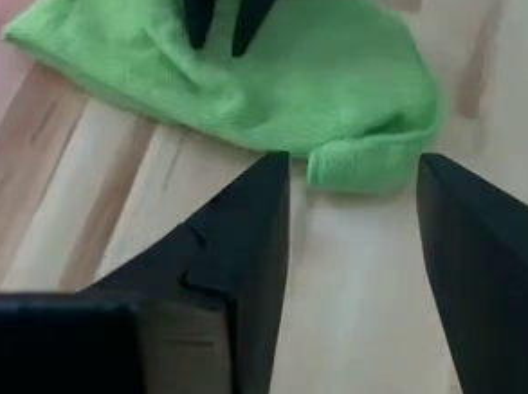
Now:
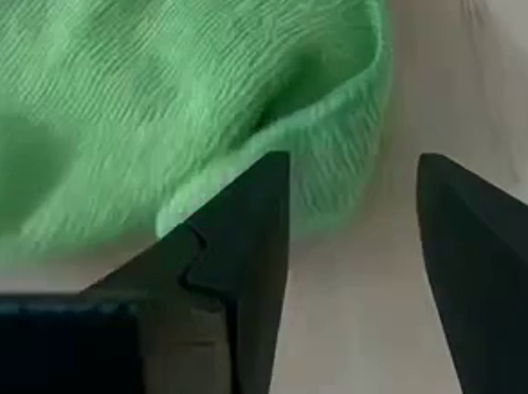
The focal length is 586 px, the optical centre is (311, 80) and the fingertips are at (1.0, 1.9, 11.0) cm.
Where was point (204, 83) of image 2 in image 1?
[351, 109]
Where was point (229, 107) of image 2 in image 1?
[359, 121]
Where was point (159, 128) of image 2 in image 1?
[325, 118]
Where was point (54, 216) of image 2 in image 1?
[269, 137]
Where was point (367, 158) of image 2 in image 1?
[411, 164]
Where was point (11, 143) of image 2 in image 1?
[257, 97]
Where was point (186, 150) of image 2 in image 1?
[333, 130]
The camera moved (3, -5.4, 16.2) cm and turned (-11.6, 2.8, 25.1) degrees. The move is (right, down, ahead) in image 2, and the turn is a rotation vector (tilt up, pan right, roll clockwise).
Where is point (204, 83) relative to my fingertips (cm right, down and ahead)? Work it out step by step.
Match in image 1: (351, 109)
Lens distortion: small
With the camera's turn undone = (351, 109) rotated by (11.6, -2.8, -25.1) degrees = (306, -20)
Shift in y = -20 - 83 = -103 px
Pixels from centre = -20 - 80 = -100 px
Depth = (focal length * move down - pixels from centre * move ahead) / shift = (586 * (-5.4) - (-100) * 16.2) / (-103) = (-3164.4 - (-1620)) / (-103) = -1544.4 / (-103) = 15.0 cm
Right of the camera = (x - centre x) * depth / focal length = (204 - 311) * 15.0 / 586 = -2.7 cm
Down from the camera = (y - centre y) * depth / focal length = (83 - 80) * 15.0 / 586 = 0.1 cm
From the fingertips = (right, down, depth) - fingertips = (-2.7, 0.1, 15.0) - (1.0, 1.9, 11.0) = (-3.7, -1.8, 4.0) cm
Between the fingers? no
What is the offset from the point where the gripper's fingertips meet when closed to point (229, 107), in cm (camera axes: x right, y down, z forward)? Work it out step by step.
Match in image 1: (359, 121)
Lens distortion: small
With the camera's turn undone = (359, 121) rotated by (11.6, -2.8, -25.1) degrees = (319, -13)
Shift in y = -13 - 107 = -120 px
Pixels from centre = -13 - 80 = -93 px
Depth = (focal length * move down - pixels from centre * move ahead) / shift = (586 * (-5.4) - (-93) * 16.2) / (-120) = (-3164.4 - (-1506.6)) / (-120) = -1657.8 / (-120) = 13.8 cm
Right of the camera = (x - centre x) * depth / focal length = (229 - 311) * 13.8 / 586 = -1.9 cm
Down from the camera = (y - centre y) * depth / focal length = (107 - 80) * 13.8 / 586 = 0.6 cm
From the fingertips = (right, down, depth) - fingertips = (-1.9, 0.6, 13.8) - (1.0, 1.9, 11.0) = (-2.9, -1.3, 2.8) cm
Between the fingers? no
